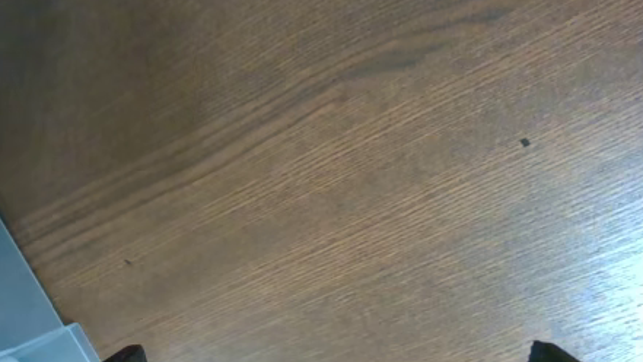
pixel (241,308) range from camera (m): 0.303
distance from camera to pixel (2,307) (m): 0.334
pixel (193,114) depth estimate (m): 0.297
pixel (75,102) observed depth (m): 0.311
